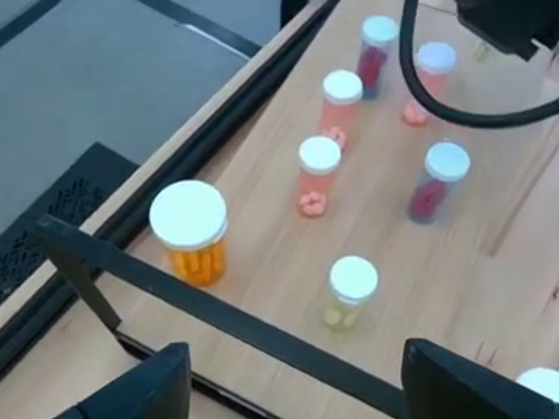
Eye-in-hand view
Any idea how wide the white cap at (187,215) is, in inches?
Maybe 1.8 inches.
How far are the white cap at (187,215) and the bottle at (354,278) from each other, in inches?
About 4.1 inches apart.
